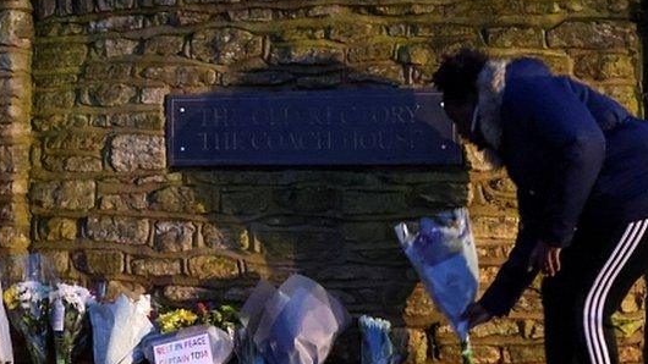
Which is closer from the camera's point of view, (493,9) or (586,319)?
(586,319)

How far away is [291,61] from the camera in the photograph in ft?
18.3

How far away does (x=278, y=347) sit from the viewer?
16.8ft

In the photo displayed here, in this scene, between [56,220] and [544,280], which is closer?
[544,280]

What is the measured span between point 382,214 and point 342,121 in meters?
0.48

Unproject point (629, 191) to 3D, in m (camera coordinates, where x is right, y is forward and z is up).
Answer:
(1.15, 4.43, -0.04)

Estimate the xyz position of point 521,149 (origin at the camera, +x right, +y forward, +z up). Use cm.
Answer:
(76, 447, 12)

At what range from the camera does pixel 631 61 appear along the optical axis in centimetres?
552

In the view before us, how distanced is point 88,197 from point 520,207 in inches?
90.7

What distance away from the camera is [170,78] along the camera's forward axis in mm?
5739

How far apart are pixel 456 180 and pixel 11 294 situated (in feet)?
7.31

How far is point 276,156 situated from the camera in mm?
5582

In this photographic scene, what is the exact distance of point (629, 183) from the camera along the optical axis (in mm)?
4441

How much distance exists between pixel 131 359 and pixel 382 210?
4.55 feet

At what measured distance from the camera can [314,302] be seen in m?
5.18

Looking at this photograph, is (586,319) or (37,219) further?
(37,219)

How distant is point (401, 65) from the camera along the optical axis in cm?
551

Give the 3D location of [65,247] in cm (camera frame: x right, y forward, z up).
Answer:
(-136, 590, -35)

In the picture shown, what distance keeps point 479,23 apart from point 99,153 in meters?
2.03

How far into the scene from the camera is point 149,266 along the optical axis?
5.76 metres

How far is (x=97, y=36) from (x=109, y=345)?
168 centimetres
